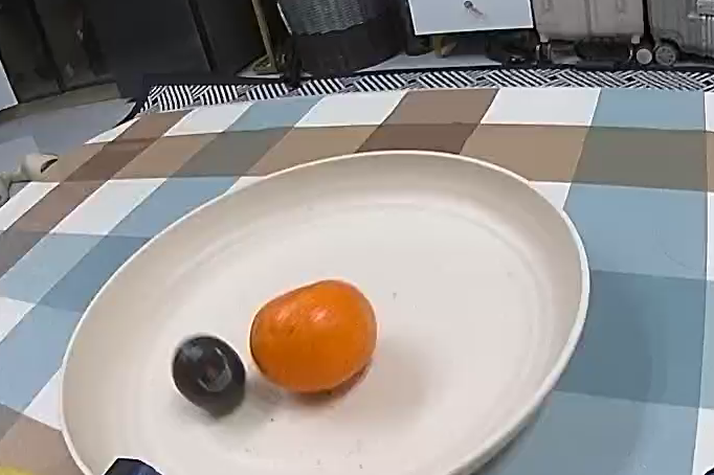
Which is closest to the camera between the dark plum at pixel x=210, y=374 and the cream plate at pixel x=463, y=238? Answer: the dark plum
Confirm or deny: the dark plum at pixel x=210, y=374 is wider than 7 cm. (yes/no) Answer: no
